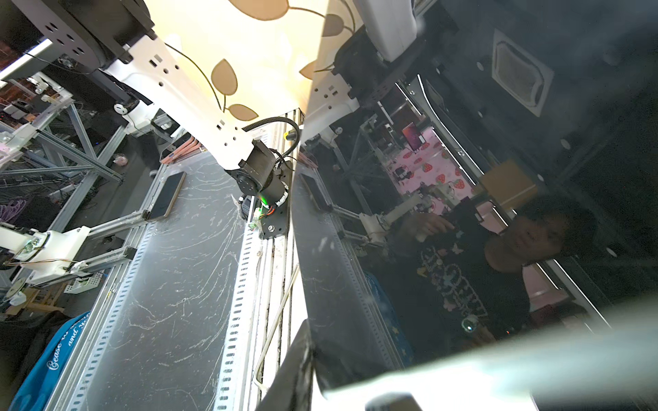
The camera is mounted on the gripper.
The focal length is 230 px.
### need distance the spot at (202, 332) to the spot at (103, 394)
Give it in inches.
9.2

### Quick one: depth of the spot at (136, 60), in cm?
28.6

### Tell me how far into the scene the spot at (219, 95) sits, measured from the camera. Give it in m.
0.680

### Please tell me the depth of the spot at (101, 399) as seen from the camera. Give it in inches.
17.7

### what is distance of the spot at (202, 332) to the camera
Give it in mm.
445

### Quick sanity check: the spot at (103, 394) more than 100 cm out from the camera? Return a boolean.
False

